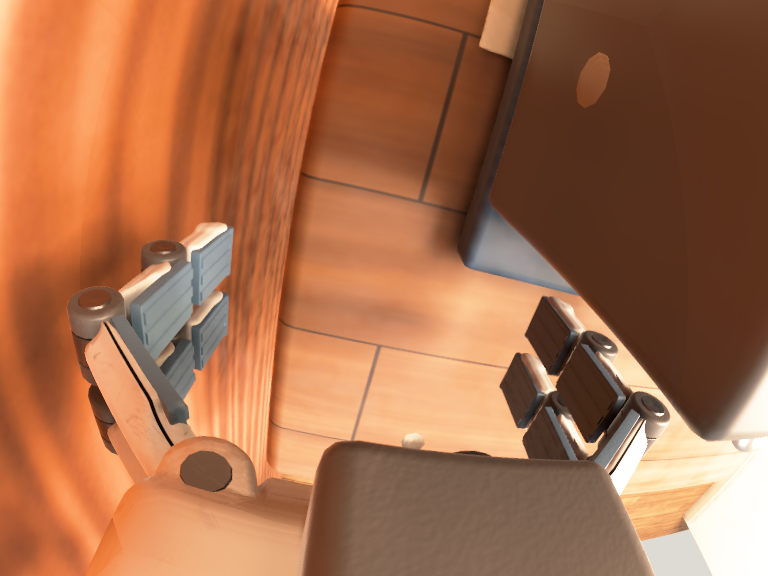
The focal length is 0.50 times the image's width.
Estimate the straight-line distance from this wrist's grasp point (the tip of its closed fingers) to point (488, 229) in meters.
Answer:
0.057

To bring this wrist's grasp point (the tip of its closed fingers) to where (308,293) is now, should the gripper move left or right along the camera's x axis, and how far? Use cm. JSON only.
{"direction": "left", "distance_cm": 3.7}

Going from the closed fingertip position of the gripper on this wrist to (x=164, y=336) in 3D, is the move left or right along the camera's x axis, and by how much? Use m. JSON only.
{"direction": "left", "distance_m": 0.057}

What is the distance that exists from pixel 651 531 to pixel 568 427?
342.7 centimetres

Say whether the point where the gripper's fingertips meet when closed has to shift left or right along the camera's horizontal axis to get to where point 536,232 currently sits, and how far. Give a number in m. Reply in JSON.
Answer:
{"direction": "right", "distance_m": 0.043}

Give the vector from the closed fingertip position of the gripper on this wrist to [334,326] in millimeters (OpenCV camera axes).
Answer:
(-25, 10, 52)

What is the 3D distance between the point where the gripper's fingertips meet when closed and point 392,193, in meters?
0.057

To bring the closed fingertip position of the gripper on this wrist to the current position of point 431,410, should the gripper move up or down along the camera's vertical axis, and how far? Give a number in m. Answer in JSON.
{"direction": "down", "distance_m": 0.064}

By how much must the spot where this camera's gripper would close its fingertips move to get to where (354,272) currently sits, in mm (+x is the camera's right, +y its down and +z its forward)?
(-13, -18, 38)

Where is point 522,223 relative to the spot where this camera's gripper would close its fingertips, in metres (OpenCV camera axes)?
(0.043, -0.030, -0.040)

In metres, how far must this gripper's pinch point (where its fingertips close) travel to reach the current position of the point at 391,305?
0.047

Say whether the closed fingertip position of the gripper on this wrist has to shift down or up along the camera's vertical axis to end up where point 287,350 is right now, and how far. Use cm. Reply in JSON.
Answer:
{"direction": "down", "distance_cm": 2.4}

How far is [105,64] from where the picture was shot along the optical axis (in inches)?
3.77

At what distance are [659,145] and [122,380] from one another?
10.8 cm

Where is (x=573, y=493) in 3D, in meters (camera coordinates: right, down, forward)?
(0.018, 0.020, 0.030)

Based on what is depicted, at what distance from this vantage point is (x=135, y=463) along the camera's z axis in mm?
73

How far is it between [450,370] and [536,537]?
0.193 metres

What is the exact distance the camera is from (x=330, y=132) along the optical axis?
158 millimetres

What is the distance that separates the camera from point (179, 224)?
20.3cm

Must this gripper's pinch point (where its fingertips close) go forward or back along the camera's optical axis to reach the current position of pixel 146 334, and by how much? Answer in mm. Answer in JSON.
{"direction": "back", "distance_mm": 68}
